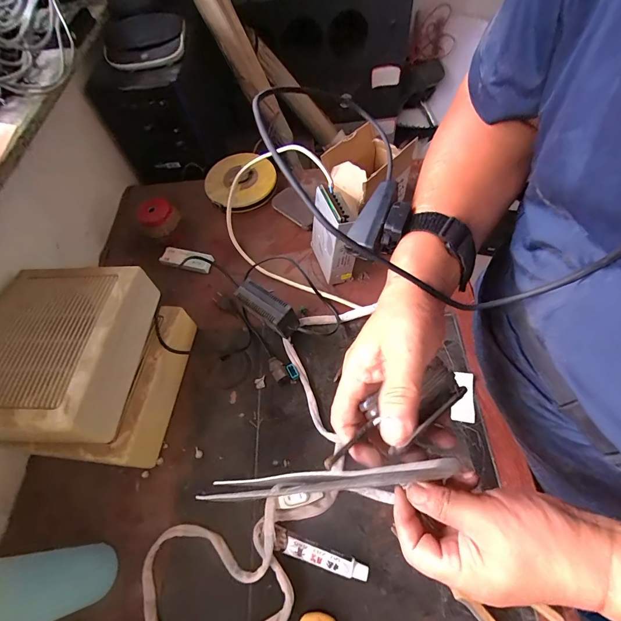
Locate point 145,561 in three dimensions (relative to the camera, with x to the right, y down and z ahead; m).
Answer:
(-0.194, 0.296, 0.391)

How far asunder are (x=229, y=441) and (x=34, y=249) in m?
0.529

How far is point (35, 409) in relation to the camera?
34.1 cm

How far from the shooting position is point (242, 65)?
0.739 metres

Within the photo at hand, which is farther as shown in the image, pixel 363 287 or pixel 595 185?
pixel 363 287

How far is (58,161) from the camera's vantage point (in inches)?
21.97

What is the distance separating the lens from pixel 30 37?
1.752 feet

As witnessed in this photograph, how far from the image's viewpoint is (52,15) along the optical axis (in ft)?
1.926

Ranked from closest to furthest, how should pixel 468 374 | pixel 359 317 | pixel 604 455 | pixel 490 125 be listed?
pixel 604 455 → pixel 490 125 → pixel 468 374 → pixel 359 317

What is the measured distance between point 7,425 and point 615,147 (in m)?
0.533

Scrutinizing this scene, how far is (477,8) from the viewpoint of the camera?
1.155 metres

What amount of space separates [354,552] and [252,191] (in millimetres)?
614

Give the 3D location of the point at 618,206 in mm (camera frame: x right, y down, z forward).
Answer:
(166, -56, 179)

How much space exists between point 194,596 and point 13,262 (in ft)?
2.057

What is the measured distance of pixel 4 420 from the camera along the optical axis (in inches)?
13.41

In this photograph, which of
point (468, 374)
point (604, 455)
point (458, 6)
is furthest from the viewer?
point (458, 6)

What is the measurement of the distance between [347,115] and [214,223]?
710 millimetres

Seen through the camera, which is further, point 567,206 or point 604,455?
point 604,455

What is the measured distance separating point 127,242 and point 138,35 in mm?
375

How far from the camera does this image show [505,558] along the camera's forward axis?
0.212 meters

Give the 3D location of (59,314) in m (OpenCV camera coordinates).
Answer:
(-0.308, 0.005, 0.406)

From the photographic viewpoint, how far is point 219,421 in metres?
0.477
